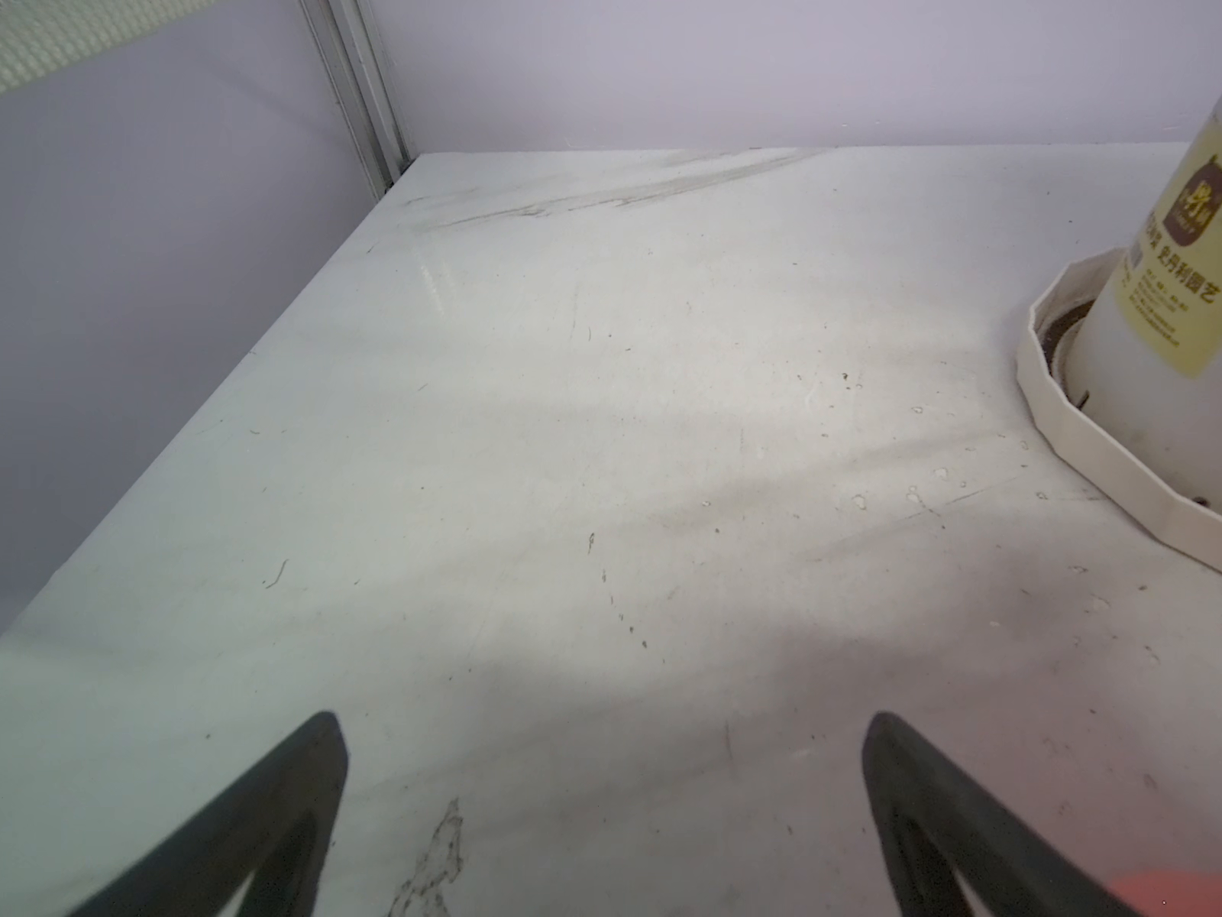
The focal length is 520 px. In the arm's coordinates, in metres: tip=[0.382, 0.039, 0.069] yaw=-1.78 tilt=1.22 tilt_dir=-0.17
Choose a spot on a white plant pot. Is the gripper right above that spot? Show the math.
White plant pot: pixel (1199, 319)
Spot straight below the gripper: (626, 813)
Offset right in the image ≈ 0.167 m
Offset up in the image ≈ 0.095 m
Image right, in the arm's axes = (cos(yaw), sin(yaw)) = (cos(-1.78), sin(-1.78)) = (-0.208, -0.978)
Image up, in the arm's axes = (-sin(yaw), cos(yaw)) = (0.978, -0.208)
Move = offset right × image right + offset up × image up = 0.167 × (-0.208, -0.978) + 0.095 × (0.978, -0.208) = (0.058, -0.183) m
New position = tip + move = (0.382, 0.039) + (0.058, -0.183) = (0.440, -0.144) m
Length of the move = √(0.058² + (-0.183)²) = 0.192 m
Lined up (within 0.02 m)? 0.192 ≥ 0.02, so no
